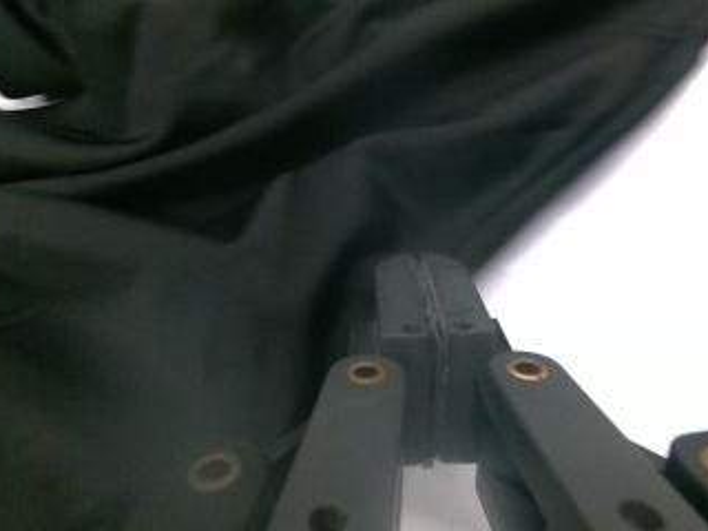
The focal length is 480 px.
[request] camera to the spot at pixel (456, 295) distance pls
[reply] 84 mm
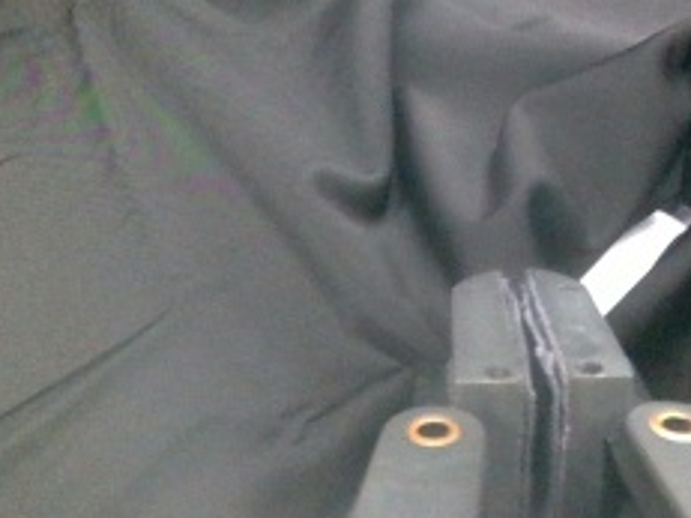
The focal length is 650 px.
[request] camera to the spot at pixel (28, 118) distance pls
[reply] 177 mm
